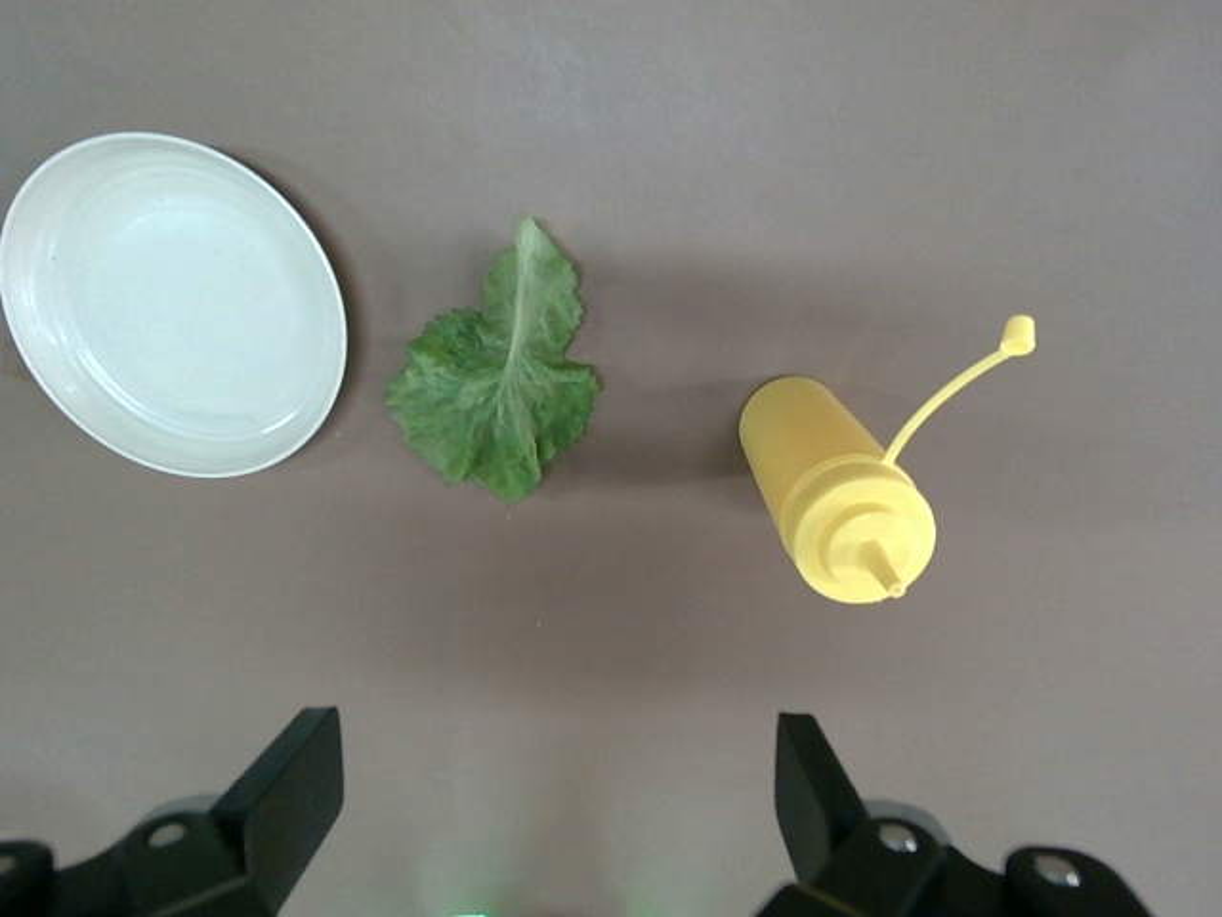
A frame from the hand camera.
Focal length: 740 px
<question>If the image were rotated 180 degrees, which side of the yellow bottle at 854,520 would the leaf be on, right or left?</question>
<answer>Right.</answer>
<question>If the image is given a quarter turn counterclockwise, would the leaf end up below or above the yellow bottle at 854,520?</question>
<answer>Below.</answer>
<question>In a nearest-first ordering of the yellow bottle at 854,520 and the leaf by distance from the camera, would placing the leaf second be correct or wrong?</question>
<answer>Correct.</answer>
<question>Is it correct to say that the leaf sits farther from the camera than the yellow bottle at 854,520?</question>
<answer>Yes.</answer>
